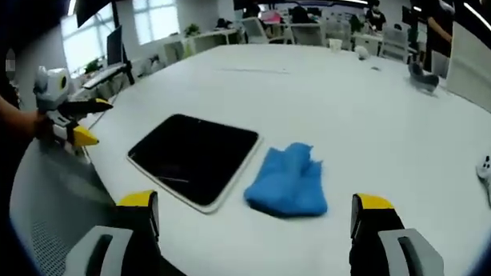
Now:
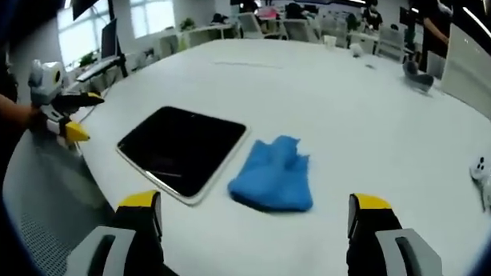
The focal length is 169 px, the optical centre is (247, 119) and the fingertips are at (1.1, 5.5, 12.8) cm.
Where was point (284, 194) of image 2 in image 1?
[300, 200]
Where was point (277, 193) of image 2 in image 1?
[293, 199]
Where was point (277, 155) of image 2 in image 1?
[292, 162]
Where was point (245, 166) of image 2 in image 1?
[261, 174]
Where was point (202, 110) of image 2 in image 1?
[213, 118]
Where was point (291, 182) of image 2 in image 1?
[306, 189]
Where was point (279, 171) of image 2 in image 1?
[295, 178]
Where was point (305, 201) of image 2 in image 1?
[319, 206]
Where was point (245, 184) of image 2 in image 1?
[261, 191]
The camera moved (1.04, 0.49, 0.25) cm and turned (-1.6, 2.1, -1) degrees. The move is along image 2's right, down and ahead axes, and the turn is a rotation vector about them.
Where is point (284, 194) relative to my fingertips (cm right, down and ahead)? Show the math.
Match in image 1: (300, 200)
Lens distortion: too large to triangulate
Estimated depth ≈ 16.8 cm
Right of the camera ≈ 4.0 cm
Down from the camera ≈ 8.1 cm
From the fingertips = (right, down, depth) - fingertips = (4.0, 8.1, 16.8) - (1.1, 5.5, 12.8) = (2.9, 2.6, 4.0) cm
Between the fingers? no
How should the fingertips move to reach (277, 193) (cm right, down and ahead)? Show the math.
Match in image 1: (293, 199)
Lens distortion: too large to triangulate
Estimated depth ≈ 16.7 cm
Right of the camera ≈ 3.2 cm
Down from the camera ≈ 7.9 cm
From the fingertips = (right, down, depth) - fingertips = (3.2, 7.9, 16.7) - (1.1, 5.5, 12.8) = (2.1, 2.4, 3.9) cm
Between the fingers? no
